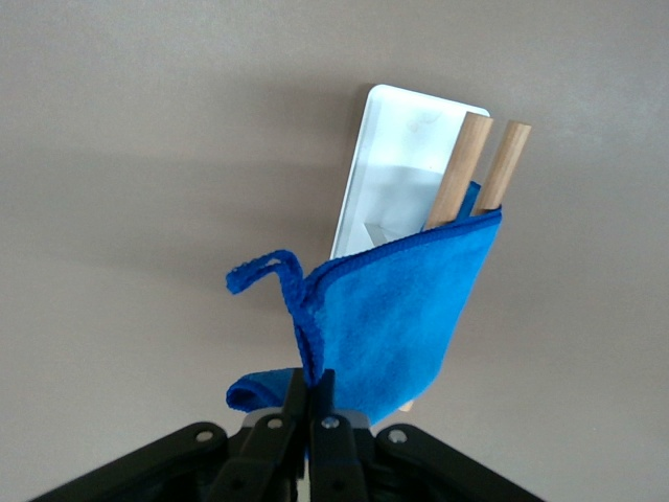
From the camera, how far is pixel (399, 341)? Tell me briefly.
Pixel (399, 341) lies at roughly 20.8 cm from the camera.
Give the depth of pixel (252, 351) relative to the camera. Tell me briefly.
From the viewpoint of this photo, pixel (252, 351) is 42.2 cm away.
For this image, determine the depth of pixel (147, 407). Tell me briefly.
Pixel (147, 407) appears at a camera distance of 43.5 cm.
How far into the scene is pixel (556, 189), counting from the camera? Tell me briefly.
The distance from the camera to pixel (556, 189) is 38.6 cm.
